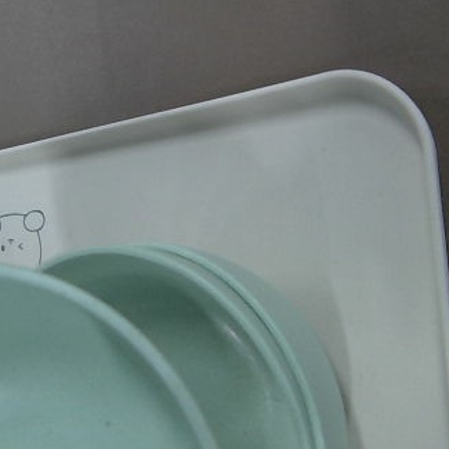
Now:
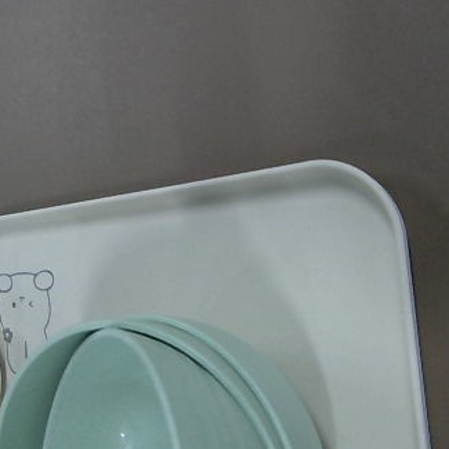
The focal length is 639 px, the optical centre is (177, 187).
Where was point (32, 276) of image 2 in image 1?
[21, 218]
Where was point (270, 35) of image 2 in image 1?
out of view
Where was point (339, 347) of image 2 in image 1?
[356, 278]
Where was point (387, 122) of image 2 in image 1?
[414, 25]
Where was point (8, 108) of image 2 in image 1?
out of view
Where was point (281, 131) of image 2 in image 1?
[292, 44]
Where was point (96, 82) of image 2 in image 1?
[87, 3]
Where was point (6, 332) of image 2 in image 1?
out of view
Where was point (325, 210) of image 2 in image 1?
[342, 128]
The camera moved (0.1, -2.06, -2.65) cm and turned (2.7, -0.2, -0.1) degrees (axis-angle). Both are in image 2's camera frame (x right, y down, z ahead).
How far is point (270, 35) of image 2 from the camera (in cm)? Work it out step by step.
Same point in image 1: out of view, so can't triangulate
Estimated depth ≈ 29.2 cm
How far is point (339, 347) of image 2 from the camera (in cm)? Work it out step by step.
Same point in image 1: (356, 278)
Lens distortion: small
Without the rotation = (356, 278) rotated by (-2.7, 0.2, 0.1) degrees = (360, 309)
Disparity in y = 309 - 347 = -38 px
Pixels from centre = 309 - 187 = 122 px
Depth = (focal length · move down - pixels from centre · move ahead) / disparity = (639 · (-2.06) - 122 · (-2.65)) / (-38) = (-1316.34 - (-323.3)) / (-38) = -993.04 / (-38) = 26.1 cm
